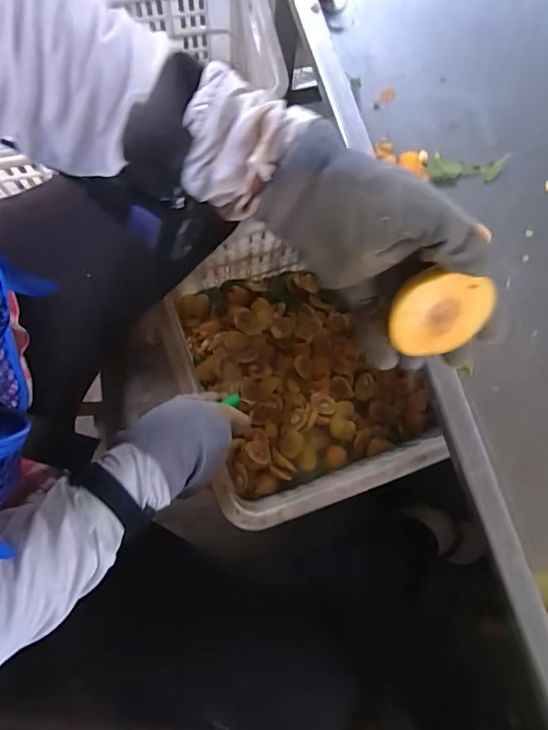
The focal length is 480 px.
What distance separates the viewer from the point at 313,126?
0.817 ft

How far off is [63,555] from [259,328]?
1.367 ft

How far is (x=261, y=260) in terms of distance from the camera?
0.688m

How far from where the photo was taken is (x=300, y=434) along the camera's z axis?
2.046 ft

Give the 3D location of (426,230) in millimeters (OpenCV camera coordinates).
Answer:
(79, -69, 245)

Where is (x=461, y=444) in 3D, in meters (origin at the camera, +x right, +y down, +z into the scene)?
(0.139, 0.059, 0.352)

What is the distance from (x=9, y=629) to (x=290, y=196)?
1.017 feet

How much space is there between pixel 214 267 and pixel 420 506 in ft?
1.462

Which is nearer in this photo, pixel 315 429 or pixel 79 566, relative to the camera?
pixel 79 566

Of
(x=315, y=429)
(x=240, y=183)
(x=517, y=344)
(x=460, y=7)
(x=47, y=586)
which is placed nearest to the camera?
(x=240, y=183)

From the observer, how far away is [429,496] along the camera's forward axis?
681 millimetres

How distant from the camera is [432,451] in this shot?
1.697ft

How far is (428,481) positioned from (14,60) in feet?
2.124

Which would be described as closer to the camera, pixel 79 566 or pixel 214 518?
pixel 79 566

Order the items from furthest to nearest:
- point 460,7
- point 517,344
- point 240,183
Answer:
1. point 460,7
2. point 517,344
3. point 240,183

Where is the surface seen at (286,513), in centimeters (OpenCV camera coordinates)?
(1.3, 15.5, 49.5)

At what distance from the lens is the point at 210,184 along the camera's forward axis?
26.7 centimetres

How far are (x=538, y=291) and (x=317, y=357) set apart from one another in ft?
1.031

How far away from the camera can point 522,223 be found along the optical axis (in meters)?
0.443

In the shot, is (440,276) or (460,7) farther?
(460,7)

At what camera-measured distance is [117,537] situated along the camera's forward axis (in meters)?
0.345

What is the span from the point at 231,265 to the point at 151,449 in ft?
1.202

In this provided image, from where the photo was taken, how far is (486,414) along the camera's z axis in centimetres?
40.9
